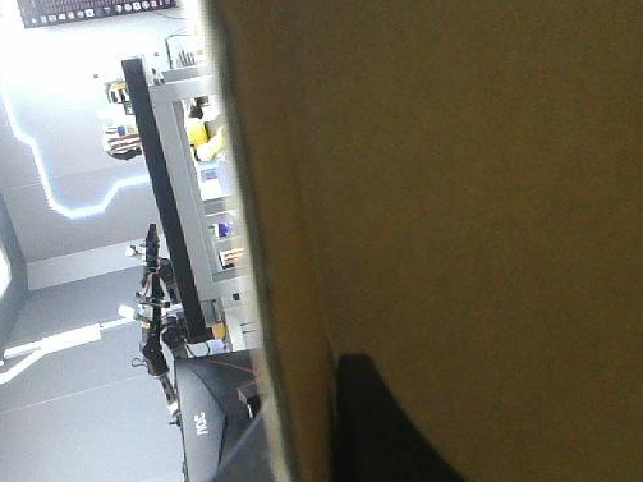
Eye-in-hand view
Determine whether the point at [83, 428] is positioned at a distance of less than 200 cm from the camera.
no
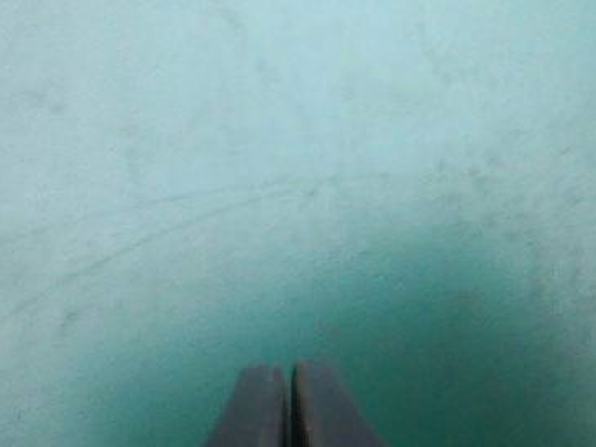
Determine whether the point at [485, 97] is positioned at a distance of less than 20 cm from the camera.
no
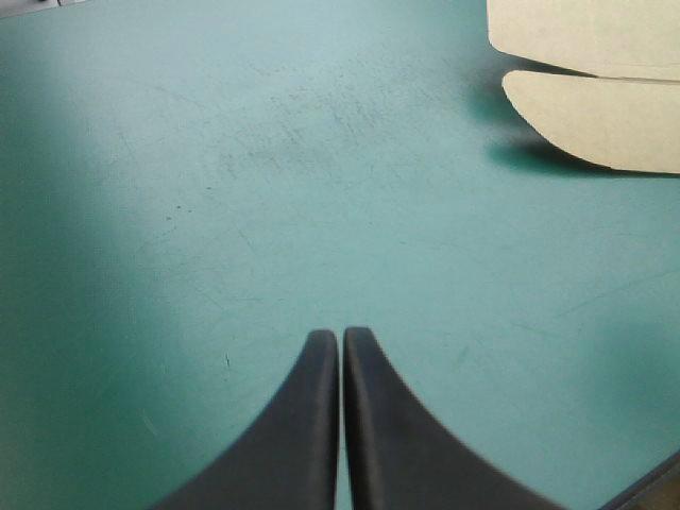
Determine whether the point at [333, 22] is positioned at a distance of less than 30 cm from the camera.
no
